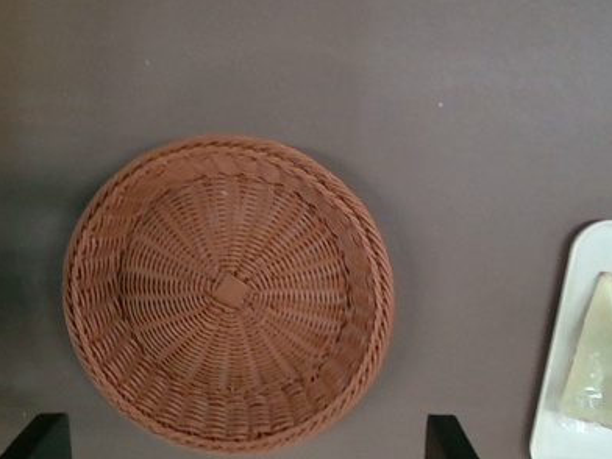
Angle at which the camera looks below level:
79 deg
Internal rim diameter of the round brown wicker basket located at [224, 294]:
27 cm
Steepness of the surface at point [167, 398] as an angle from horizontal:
54 deg
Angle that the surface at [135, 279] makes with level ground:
1 deg
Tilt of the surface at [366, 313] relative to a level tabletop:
61 deg
